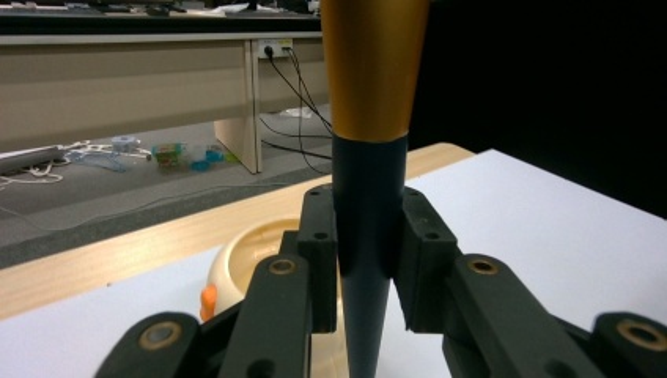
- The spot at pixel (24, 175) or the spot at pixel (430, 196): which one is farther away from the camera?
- The spot at pixel (24, 175)
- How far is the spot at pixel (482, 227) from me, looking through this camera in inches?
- 16.1 inches
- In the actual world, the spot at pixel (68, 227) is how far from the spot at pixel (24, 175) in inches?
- 21.0 inches
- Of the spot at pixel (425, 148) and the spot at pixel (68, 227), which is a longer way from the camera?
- The spot at pixel (68, 227)
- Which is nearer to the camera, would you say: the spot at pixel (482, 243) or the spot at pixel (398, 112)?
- The spot at pixel (398, 112)
